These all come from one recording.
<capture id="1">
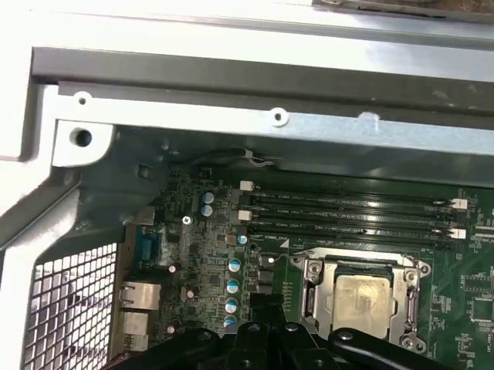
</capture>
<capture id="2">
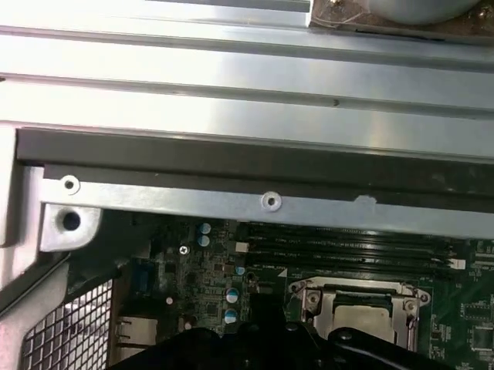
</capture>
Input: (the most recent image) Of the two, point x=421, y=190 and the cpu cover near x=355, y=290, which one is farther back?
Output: It's the cpu cover near x=355, y=290.
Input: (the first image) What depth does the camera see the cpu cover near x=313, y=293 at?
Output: 216 millimeters from the camera.
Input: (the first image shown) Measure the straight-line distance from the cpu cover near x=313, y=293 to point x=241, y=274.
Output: ~53 millimeters
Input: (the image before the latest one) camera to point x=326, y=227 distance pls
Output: Maybe 223 millimeters.
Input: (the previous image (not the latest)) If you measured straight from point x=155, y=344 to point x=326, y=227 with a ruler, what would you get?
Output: Around 149 millimeters, point to point.
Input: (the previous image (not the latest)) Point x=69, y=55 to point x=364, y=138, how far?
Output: About 77 millimeters.
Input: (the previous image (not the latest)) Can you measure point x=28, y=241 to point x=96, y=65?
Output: approx 57 millimeters
